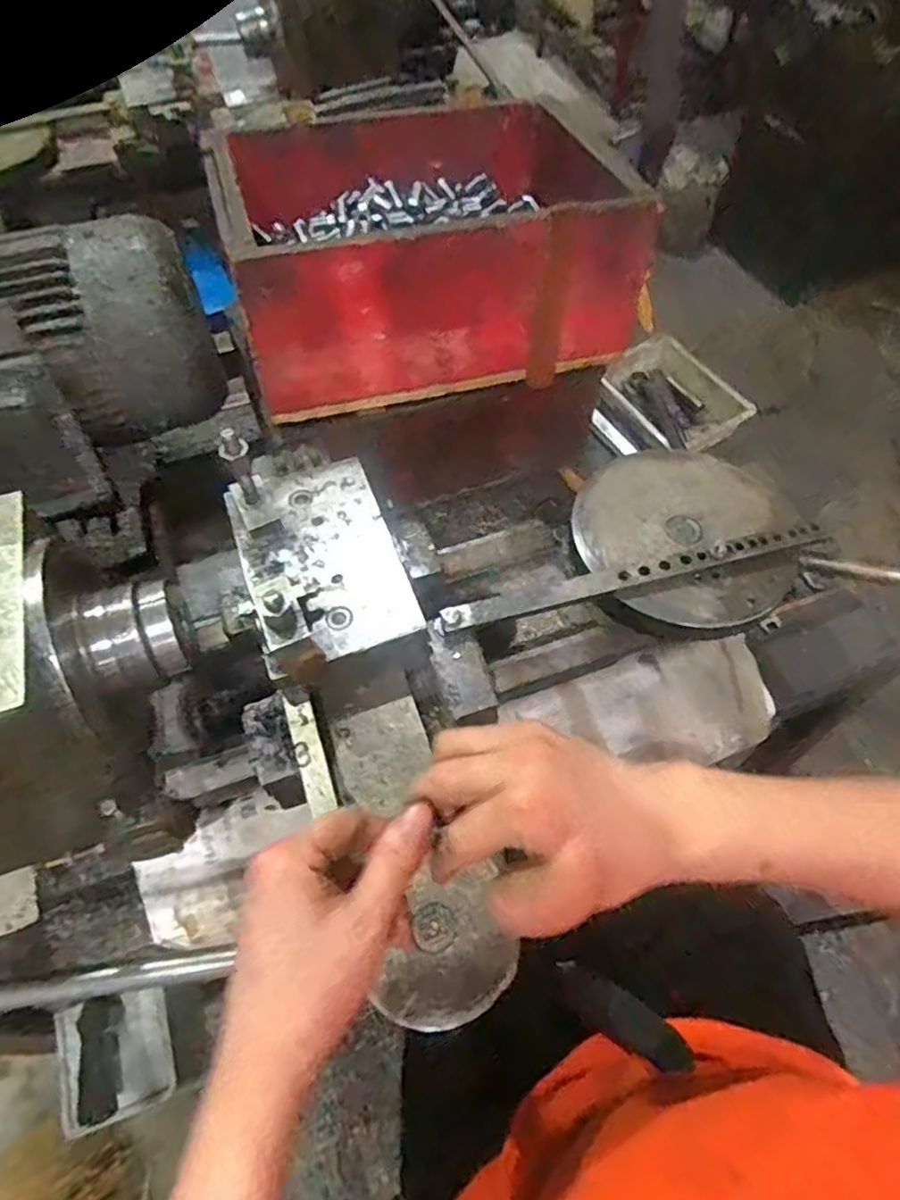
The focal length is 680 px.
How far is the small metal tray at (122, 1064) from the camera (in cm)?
54.4
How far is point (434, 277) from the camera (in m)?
0.560
